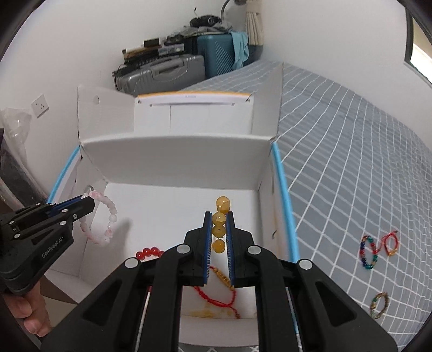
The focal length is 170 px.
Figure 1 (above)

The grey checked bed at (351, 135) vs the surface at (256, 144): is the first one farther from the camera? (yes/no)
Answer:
Yes
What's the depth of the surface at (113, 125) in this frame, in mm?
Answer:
Approx. 322 mm
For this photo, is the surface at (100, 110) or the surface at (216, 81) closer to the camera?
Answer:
The surface at (100, 110)
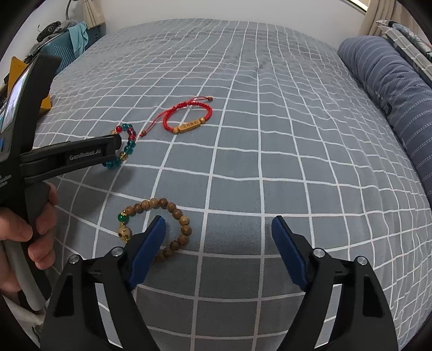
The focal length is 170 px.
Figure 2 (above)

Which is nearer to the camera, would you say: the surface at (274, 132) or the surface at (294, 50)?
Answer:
The surface at (274, 132)
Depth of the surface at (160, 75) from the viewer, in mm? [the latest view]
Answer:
Approx. 293 mm
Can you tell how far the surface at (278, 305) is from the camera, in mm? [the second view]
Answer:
Approx. 98 mm
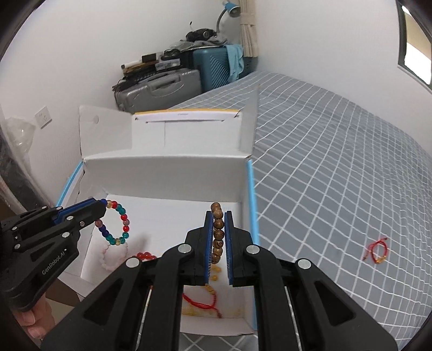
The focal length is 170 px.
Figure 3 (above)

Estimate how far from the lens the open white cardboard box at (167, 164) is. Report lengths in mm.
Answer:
Approx. 260 mm
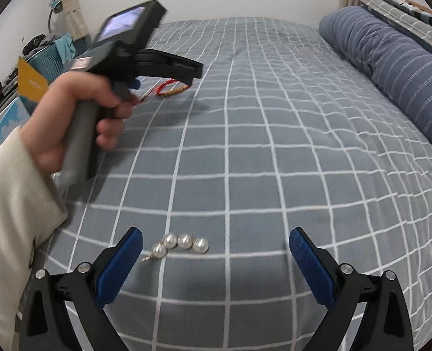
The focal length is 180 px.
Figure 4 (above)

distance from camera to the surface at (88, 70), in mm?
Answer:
Approx. 111 mm
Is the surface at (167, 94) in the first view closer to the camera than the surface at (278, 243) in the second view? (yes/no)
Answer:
No
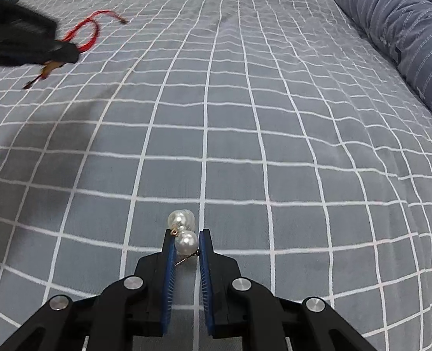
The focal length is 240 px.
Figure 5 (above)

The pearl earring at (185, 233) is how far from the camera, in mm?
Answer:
Approx. 117 mm
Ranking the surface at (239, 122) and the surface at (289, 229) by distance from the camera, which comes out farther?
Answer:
The surface at (239, 122)
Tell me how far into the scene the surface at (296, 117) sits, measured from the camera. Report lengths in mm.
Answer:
Approx. 239 mm
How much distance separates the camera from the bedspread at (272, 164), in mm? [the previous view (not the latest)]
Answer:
Approx. 174 mm
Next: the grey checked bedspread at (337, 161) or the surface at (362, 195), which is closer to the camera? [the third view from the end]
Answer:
The surface at (362, 195)
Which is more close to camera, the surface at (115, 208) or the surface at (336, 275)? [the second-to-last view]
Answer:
The surface at (336, 275)
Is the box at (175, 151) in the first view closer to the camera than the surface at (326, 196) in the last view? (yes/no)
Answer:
No
